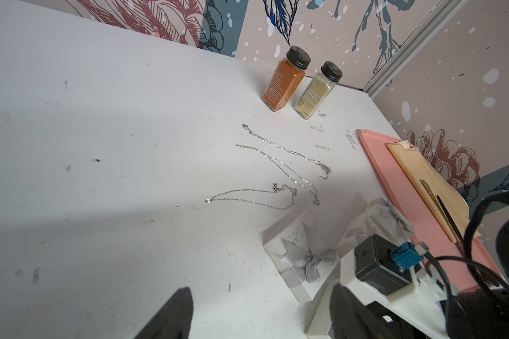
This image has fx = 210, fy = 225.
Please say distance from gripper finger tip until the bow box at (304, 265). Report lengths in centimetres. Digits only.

16.2

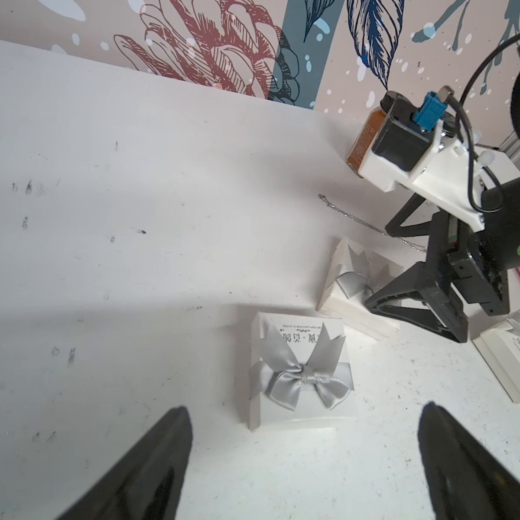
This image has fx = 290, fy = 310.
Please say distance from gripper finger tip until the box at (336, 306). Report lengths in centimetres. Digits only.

17.9

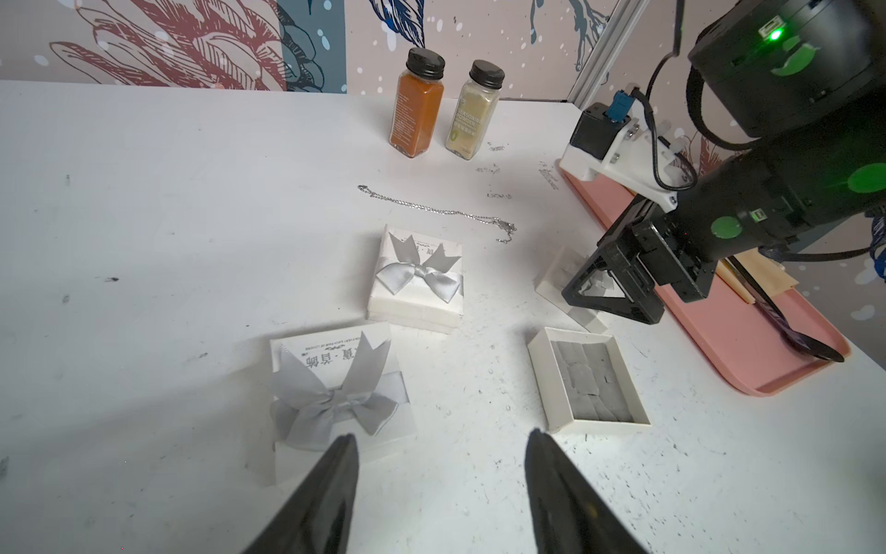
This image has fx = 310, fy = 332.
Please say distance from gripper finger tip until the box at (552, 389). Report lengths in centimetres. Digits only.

17.6

